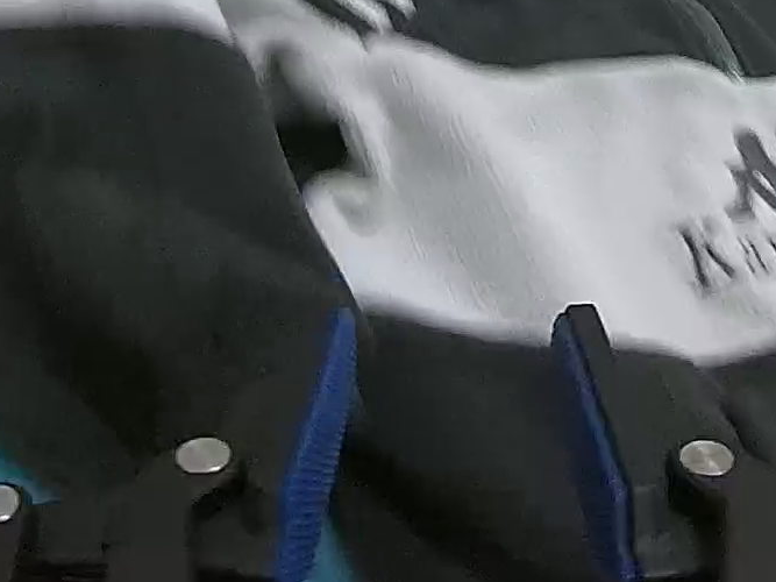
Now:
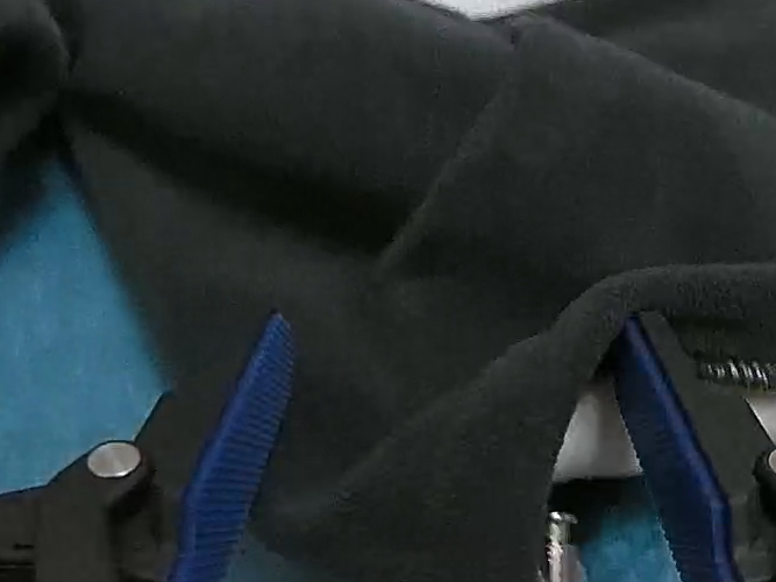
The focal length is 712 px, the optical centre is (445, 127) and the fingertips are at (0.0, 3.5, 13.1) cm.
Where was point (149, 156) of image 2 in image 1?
[397, 507]
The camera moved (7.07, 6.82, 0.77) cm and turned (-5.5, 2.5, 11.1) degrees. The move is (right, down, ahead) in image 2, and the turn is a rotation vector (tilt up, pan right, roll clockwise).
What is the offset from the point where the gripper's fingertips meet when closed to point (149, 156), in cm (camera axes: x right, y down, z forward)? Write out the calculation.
Same point in image 1: (397, 507)
Lens distortion: too large to triangulate
Depth ≈ 15.4 cm
Right of the camera ≈ -6.8 cm
Down from the camera ≈ 0.7 cm
Offset = (right, down, depth) - fingertips = (-6.8, 0.7, 15.4) - (0.0, 3.5, 13.1) = (-6.8, -2.8, 2.3) cm
Between the fingers? no
